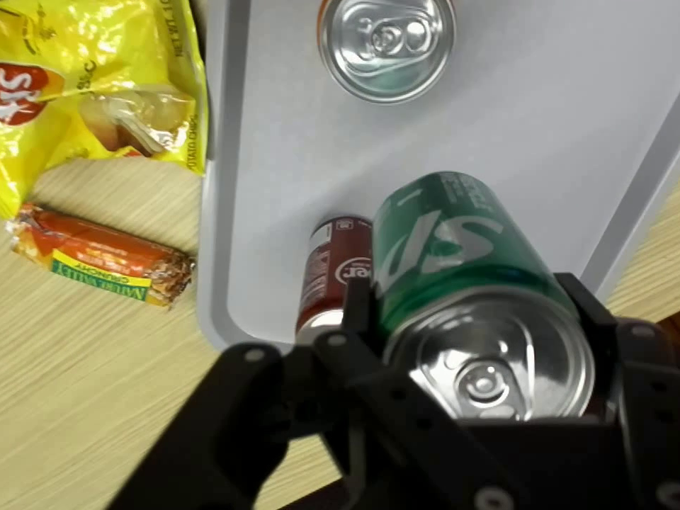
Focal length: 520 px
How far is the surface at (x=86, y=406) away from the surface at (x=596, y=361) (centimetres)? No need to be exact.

Looks like 49 centimetres.

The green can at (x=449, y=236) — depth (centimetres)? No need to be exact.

15 centimetres from the camera.

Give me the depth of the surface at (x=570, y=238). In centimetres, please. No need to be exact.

The camera is 37 centimetres from the surface at (x=570, y=238).

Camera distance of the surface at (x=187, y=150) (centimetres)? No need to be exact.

It's about 31 centimetres away.

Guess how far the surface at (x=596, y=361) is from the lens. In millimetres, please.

It's roughly 130 millimetres from the lens.

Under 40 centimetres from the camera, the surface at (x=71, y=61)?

Yes.

